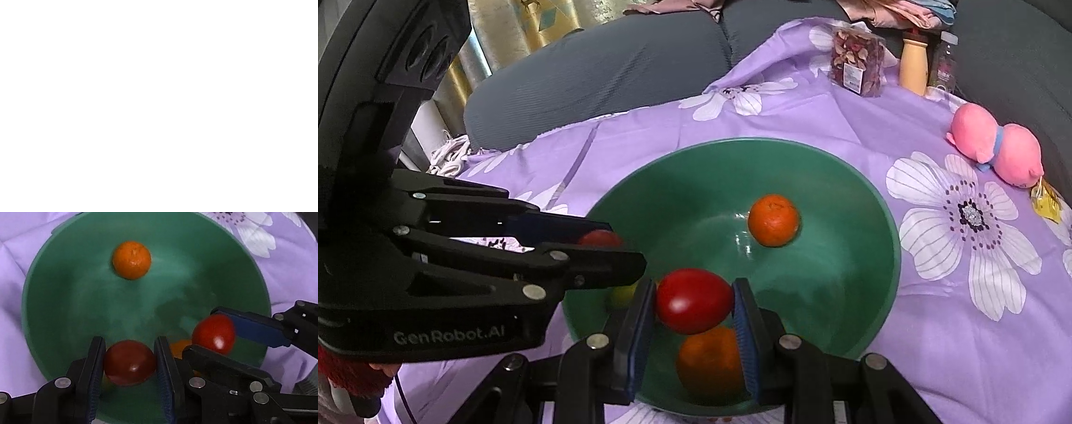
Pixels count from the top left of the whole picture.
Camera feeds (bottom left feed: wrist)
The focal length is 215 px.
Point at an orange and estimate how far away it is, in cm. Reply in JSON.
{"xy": [132, 259], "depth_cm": 22.7}
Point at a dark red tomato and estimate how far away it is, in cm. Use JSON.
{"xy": [129, 362], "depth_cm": 10.3}
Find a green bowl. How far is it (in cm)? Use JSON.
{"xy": [63, 299], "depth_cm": 21.1}
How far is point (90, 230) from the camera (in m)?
0.211
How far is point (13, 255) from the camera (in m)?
0.244
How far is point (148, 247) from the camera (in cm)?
24.9
